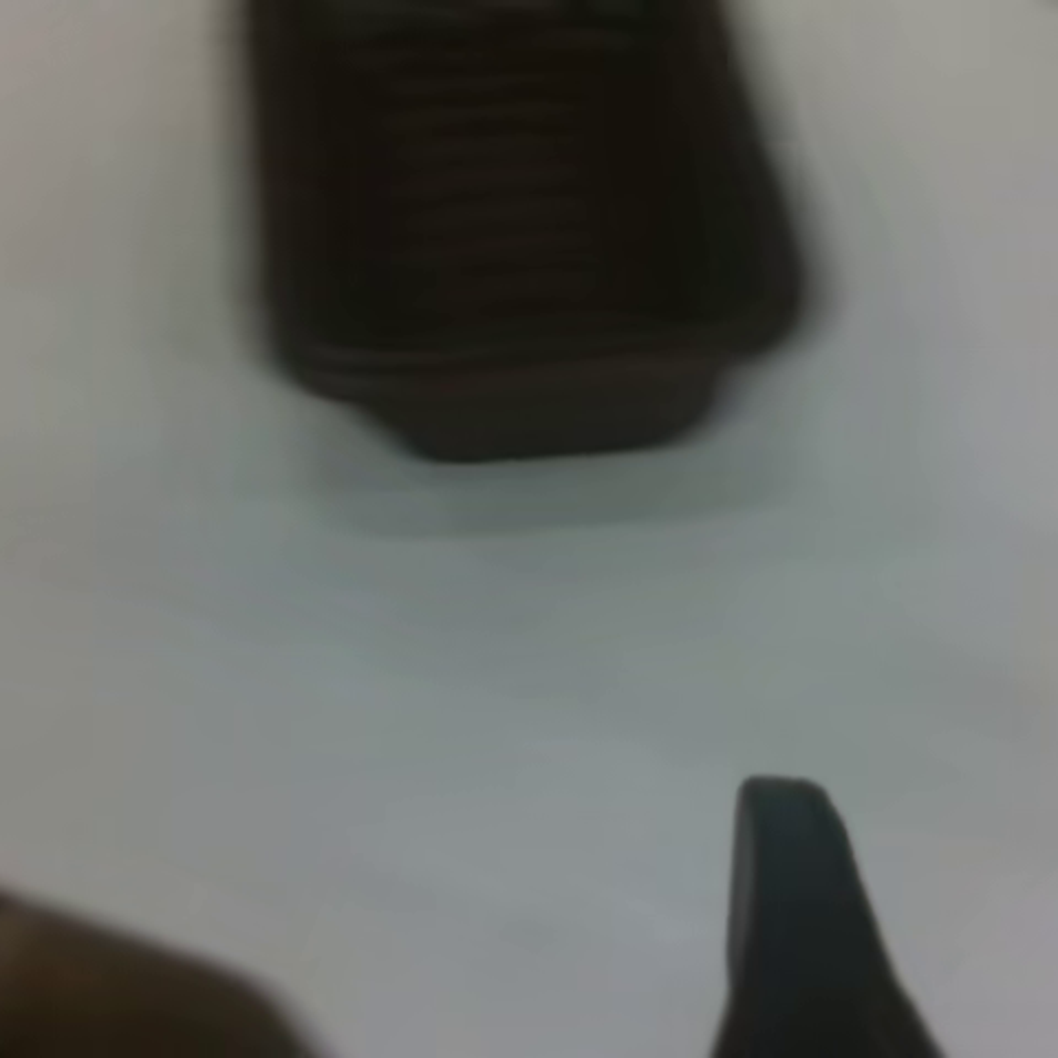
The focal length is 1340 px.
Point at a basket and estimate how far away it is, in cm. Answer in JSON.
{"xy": [519, 389], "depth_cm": 44.4}
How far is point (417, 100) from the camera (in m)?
0.628
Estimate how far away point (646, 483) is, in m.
0.534
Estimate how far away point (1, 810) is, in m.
0.475
